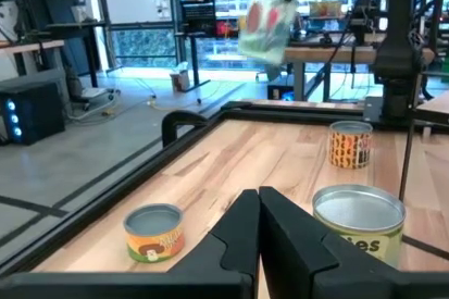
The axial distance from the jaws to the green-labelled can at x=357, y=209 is 0.14 metres.
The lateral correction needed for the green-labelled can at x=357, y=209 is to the right.
